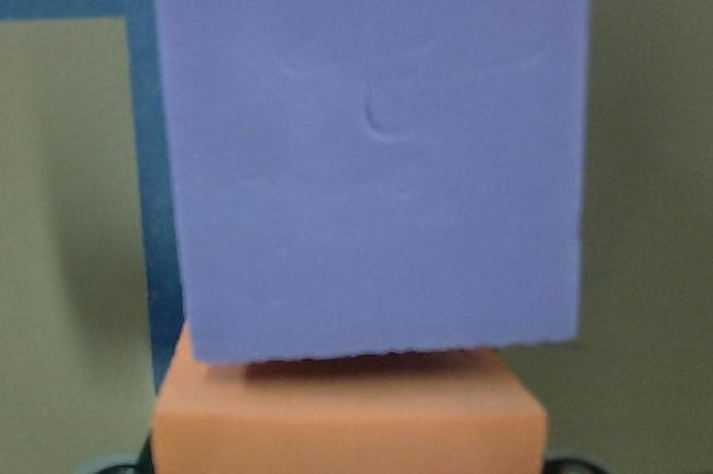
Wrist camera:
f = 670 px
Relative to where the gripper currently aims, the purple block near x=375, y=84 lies 0.1 in right and 2.9 in up.
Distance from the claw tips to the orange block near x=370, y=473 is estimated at 2.3 in.
